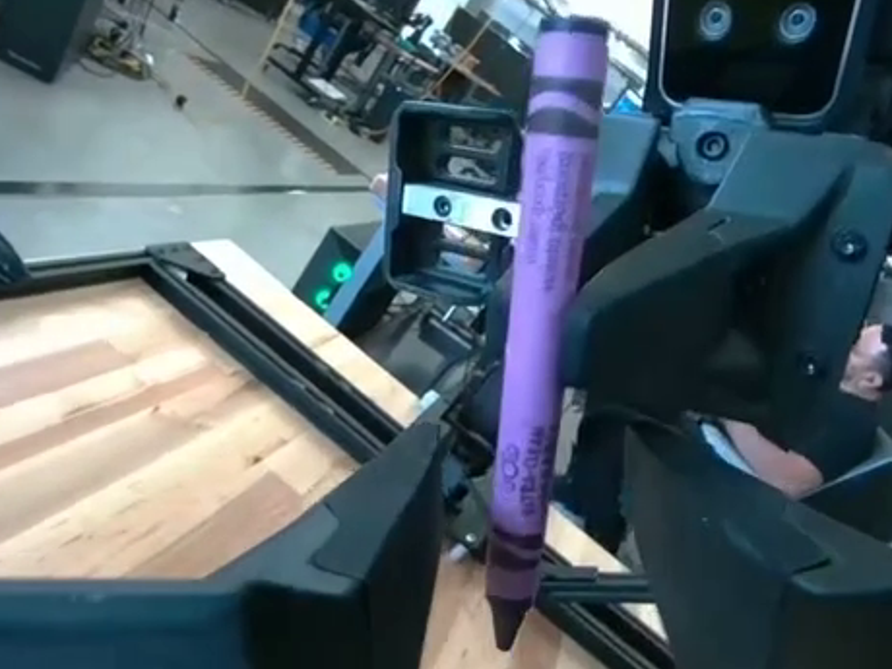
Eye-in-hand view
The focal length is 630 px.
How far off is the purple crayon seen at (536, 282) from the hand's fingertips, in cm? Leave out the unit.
4
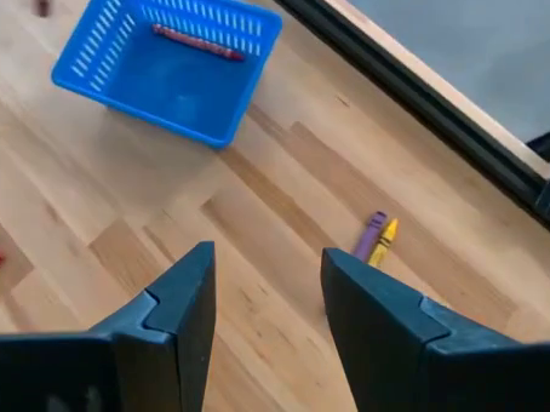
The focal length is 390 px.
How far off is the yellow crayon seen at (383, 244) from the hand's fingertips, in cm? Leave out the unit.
23
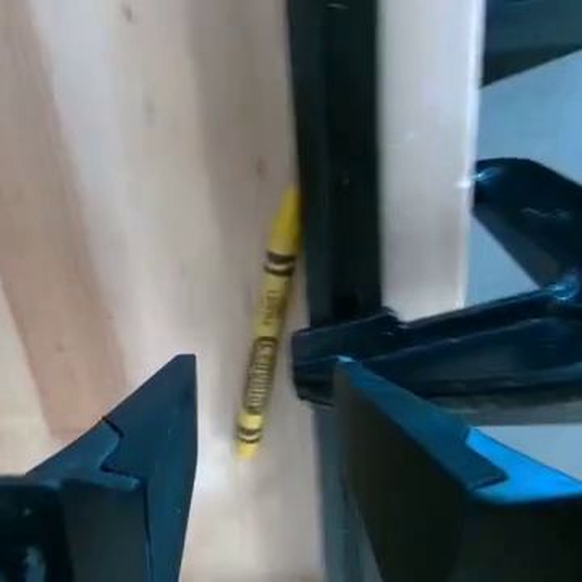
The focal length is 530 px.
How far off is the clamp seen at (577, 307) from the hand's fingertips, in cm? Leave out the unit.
7
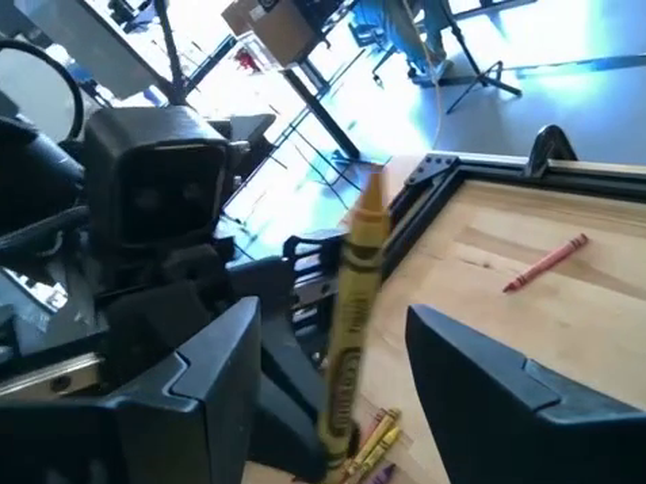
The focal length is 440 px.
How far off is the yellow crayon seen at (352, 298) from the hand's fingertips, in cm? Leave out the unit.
1
